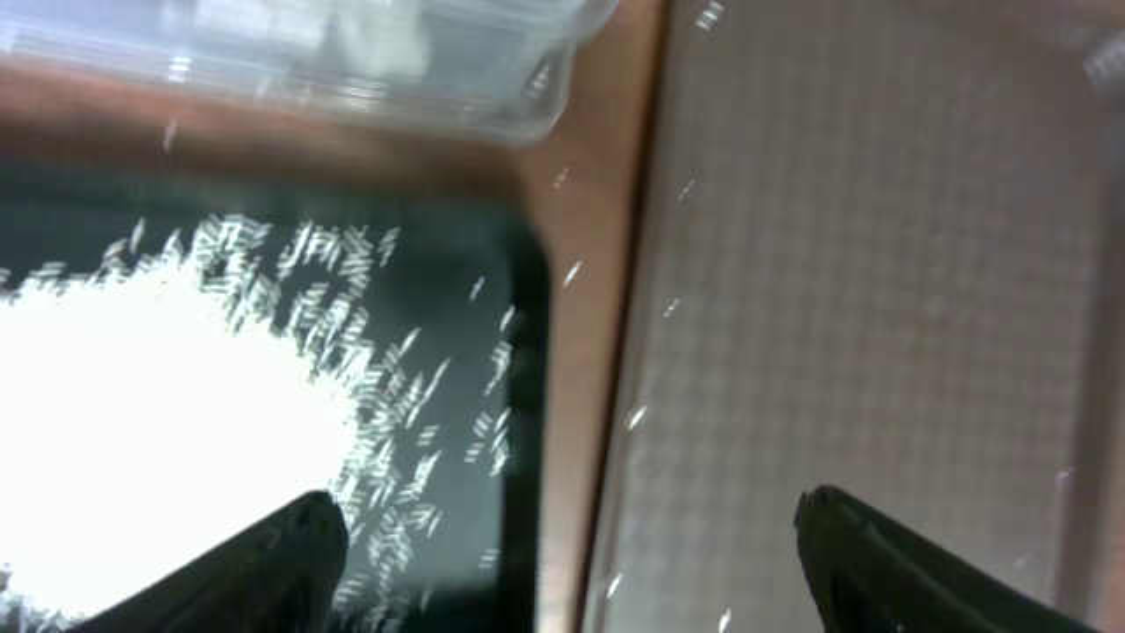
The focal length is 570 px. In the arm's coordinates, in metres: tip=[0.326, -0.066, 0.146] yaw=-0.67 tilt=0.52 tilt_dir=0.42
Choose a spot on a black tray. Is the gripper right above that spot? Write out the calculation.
Black tray: at (463, 589)
Spot straight below the gripper: (472, 394)
Gap right in the image ≈ -0.003 m
Gap up in the image ≈ -0.084 m
Image right, in the arm's axes = (cos(yaw), sin(yaw)) = (cos(-0.67), sin(-0.67)) = (0.784, -0.621)
Image up, in the arm's axes = (-sin(yaw), cos(yaw)) = (0.621, 0.784)
Move = gap right · image right + gap up · image up = -0.003 · (0.784, -0.621) + (-0.084) · (0.621, 0.784) = (-0.055, -0.064) m
New position = tip + move = (0.326, -0.066) + (-0.055, -0.064) = (0.271, -0.130) m
Length of the move = √((-0.055)² + (-0.064)²) = 0.084 m
Lined up (within 0.02 m)? 0.084 ≥ 0.02, so no
